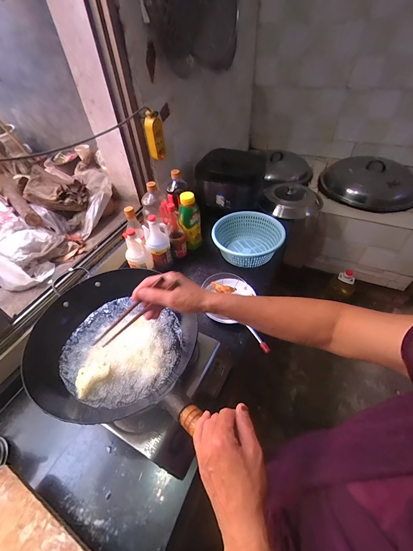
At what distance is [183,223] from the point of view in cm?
96.7

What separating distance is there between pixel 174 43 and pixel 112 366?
3.306ft

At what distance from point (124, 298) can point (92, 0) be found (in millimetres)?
771

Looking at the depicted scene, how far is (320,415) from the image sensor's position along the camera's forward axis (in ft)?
4.261

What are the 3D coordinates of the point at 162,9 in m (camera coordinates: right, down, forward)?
(-0.129, -0.781, 0.730)

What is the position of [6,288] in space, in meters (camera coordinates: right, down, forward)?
(-0.661, 0.043, 0.821)

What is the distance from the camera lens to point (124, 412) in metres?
0.481

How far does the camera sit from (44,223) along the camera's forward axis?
0.919 meters

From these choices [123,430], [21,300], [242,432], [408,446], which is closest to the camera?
[408,446]

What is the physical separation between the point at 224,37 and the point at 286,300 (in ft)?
3.565

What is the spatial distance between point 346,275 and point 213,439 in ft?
4.585

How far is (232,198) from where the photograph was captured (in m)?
1.120

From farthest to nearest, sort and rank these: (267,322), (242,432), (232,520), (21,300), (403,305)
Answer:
(403,305) > (21,300) > (267,322) > (242,432) > (232,520)

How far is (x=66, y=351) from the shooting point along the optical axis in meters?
0.572

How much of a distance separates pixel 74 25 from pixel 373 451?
1148mm

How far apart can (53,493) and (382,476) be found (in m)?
0.654

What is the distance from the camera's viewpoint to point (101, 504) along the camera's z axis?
521mm

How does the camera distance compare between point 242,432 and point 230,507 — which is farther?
point 242,432

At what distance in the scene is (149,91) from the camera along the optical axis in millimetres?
839

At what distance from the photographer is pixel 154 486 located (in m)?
0.540

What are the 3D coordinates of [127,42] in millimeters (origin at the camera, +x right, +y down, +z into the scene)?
(-221, -654, 699)

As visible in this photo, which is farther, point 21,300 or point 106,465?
point 21,300

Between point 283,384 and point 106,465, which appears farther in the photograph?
point 283,384
